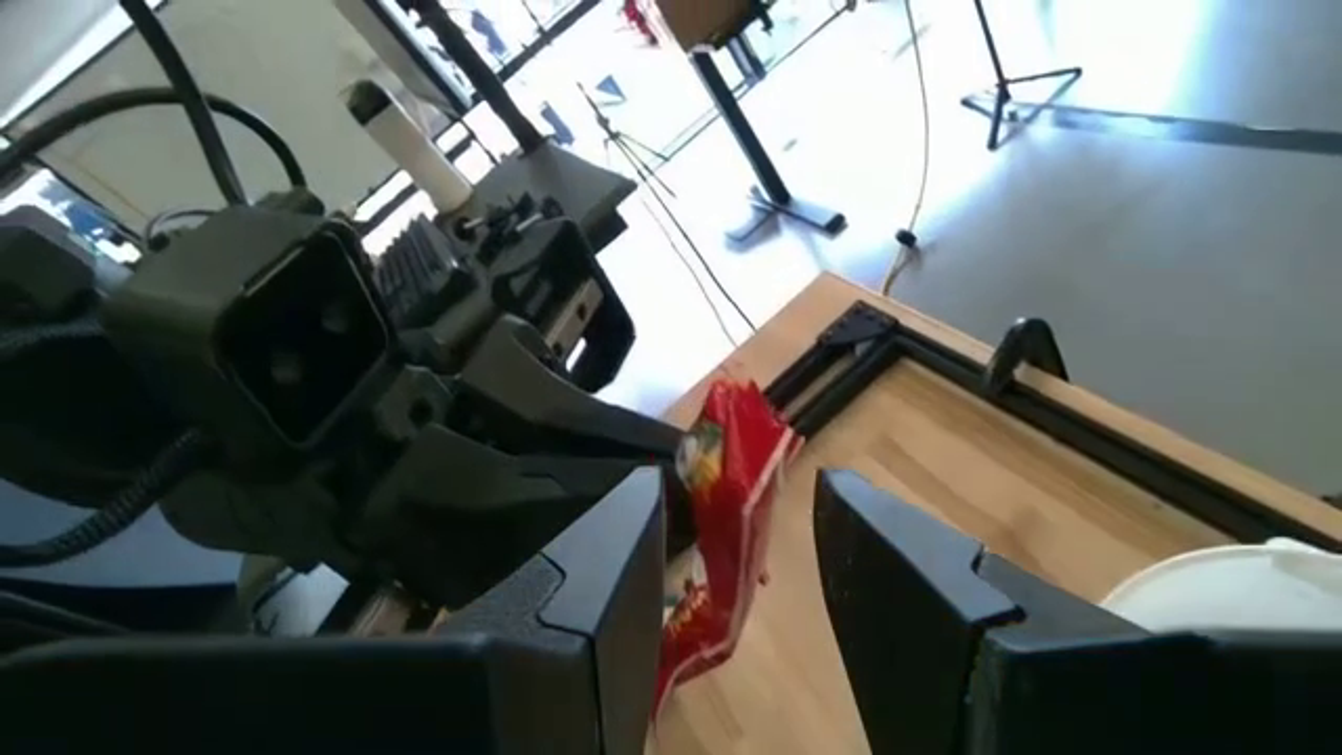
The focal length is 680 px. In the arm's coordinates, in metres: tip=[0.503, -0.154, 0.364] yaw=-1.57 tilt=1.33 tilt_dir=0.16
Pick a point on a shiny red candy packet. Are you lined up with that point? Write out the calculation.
Shiny red candy packet: pixel (739, 447)
Going straight down, the gripper lands at: (763, 507)
Offset right in the image ~ -0.001 m
Offset up in the image ~ 0.010 m
Image right, in the arm's axes = (cos(yaw), sin(yaw)) = (cos(-1.57), sin(-1.57)) = (0.001, -1.000)
Image up, in the arm's axes = (-sin(yaw), cos(yaw)) = (1.000, 0.001)
Move = offset right * image right + offset up * image up = -0.001 * (0.001, -1.000) + 0.010 * (1.000, 0.001) = (0.010, 0.001) m
Goal = tip + move = (0.503, -0.154) + (0.010, 0.001) = (0.513, -0.153) m
Distance to move = sqrt(0.010**2 + 0.001**2) = 0.010 m
Lined up (within 0.02 m)? 0.010 < 0.02, so yes
